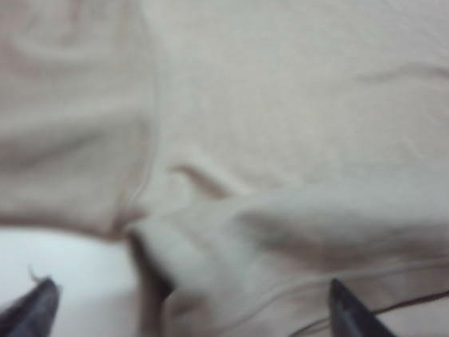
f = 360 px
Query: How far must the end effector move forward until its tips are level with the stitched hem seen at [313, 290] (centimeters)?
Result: 5.6 cm
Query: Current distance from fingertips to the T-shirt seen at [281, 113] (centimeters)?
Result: 15.9 cm
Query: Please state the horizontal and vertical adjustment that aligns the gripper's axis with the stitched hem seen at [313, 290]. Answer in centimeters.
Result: 5.2 cm to the right; 6.7 cm down
